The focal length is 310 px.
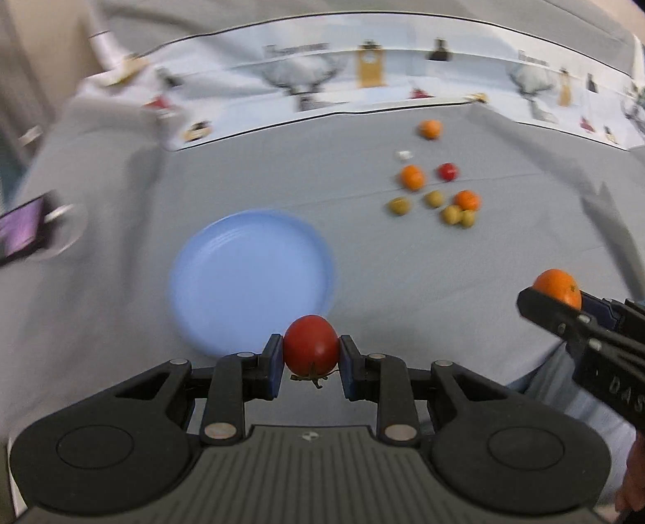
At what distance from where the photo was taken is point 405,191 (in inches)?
18.32

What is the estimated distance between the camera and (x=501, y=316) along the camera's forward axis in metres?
0.353

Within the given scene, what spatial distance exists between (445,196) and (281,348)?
41.7 cm

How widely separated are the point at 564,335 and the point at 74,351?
40.6cm

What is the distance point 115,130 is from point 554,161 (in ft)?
2.682

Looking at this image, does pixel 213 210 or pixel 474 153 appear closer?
pixel 213 210

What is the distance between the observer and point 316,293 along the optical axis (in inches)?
14.30

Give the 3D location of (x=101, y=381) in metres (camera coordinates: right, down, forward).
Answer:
(-0.226, 0.122, 0.237)

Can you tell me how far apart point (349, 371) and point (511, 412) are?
0.197 feet

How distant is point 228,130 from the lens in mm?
557

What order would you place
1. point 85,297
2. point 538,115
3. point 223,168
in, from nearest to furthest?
point 85,297 → point 223,168 → point 538,115

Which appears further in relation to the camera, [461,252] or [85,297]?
[461,252]

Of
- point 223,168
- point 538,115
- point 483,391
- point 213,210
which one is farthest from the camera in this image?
point 538,115

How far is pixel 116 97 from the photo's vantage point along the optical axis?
377 millimetres

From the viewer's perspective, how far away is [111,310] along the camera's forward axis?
0.296m

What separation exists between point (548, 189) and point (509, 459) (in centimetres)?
61.8

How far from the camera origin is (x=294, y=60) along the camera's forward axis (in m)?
0.550

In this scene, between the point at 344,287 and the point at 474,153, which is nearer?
the point at 344,287

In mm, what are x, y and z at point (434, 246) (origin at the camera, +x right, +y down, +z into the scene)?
(158, -22, 413)

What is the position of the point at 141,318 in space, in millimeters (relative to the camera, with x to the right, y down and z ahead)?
(-225, 69, 330)

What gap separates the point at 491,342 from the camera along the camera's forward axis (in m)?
0.336

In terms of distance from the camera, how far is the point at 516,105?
61.4 centimetres

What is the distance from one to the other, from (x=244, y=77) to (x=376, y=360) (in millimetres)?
658
